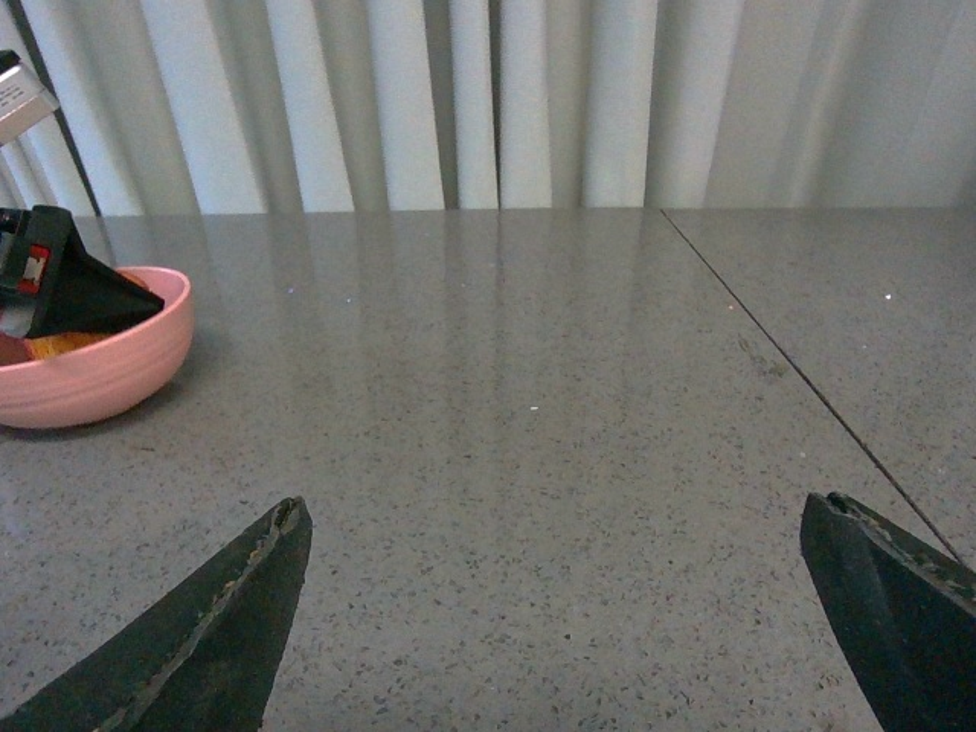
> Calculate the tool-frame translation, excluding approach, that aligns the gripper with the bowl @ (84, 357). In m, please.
left by 0.198 / down by 0.065
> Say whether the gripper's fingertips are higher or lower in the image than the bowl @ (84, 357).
lower
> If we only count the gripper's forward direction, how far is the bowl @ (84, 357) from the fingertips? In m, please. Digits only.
0.172
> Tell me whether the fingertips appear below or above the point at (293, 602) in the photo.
above
